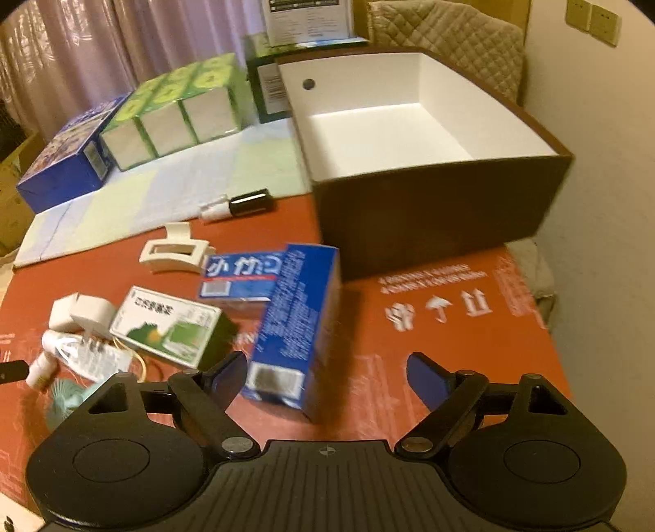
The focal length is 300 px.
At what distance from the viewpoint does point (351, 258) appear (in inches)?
9.81

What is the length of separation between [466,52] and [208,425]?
840 mm

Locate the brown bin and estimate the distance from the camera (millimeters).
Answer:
(430,135), 413 millimeters

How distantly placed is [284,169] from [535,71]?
27.99 inches

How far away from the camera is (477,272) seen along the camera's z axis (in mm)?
281

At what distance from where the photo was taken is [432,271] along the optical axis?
0.29 meters

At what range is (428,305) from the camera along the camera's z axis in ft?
0.88

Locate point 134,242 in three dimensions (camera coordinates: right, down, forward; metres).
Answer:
(-0.257, -0.052, 0.350)

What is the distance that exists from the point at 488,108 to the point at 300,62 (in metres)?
0.27

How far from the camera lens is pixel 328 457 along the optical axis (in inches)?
2.12

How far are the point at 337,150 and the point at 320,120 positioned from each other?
0.10 meters

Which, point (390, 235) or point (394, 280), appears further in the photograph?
point (394, 280)

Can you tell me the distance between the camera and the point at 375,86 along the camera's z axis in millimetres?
431

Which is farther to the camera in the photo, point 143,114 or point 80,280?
point 143,114

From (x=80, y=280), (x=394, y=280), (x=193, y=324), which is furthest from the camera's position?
(x=80, y=280)

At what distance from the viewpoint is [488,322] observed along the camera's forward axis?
0.826ft

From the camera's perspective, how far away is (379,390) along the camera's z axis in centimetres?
23.1

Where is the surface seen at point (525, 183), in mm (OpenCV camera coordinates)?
(170, -84, 212)

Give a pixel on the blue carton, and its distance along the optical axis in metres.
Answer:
[297,323], 0.200 metres
